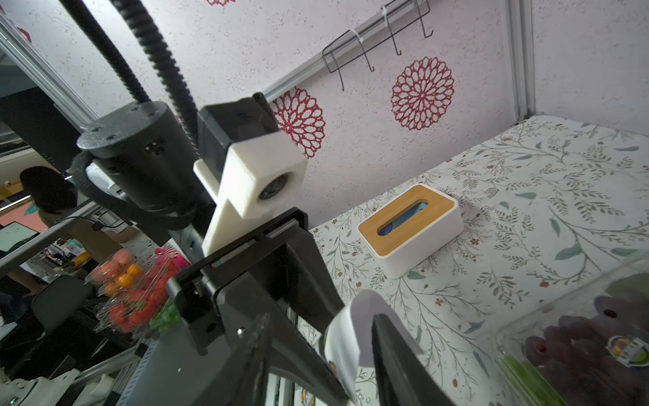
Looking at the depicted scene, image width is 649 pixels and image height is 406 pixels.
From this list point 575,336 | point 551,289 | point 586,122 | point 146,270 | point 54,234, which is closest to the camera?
point 575,336

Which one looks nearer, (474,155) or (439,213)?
(439,213)

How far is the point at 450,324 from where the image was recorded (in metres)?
0.333

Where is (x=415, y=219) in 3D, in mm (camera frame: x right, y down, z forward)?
(181, 37, 438)

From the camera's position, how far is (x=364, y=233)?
0.481 metres

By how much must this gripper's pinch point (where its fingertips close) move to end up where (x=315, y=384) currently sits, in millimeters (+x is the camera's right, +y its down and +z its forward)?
(-4, 30, 10)

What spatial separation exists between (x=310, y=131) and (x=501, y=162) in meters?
0.472

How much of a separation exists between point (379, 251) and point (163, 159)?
0.369 m

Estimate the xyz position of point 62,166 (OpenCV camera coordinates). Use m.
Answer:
(-0.758, -0.087, 0.662)

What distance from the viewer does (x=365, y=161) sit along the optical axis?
0.697 m

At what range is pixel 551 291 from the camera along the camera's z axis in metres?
0.303

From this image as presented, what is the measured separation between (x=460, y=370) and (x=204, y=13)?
77.3cm

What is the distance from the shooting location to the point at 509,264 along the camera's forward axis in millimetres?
353

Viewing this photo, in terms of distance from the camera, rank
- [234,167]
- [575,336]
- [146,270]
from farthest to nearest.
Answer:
[146,270], [575,336], [234,167]

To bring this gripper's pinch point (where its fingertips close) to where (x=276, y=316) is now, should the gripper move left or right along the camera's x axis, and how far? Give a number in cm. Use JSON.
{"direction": "left", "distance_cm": 2.3}

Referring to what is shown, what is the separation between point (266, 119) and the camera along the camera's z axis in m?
0.097

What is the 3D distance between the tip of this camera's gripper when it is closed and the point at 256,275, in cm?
5.9

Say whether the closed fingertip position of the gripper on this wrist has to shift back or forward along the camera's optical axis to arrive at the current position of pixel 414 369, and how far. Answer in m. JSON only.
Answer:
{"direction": "back", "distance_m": 0.029}

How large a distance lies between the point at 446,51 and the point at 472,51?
0.069m

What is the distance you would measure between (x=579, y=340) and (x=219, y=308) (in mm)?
317

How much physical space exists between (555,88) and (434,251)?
495 mm

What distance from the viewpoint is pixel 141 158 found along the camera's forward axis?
13.2cm

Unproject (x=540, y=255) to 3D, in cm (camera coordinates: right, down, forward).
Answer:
(33.0, 8.0, 34.1)

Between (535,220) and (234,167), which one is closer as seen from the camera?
(234,167)

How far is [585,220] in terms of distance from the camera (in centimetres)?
34.5

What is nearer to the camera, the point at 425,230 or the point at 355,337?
the point at 355,337

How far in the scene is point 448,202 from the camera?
0.427 metres
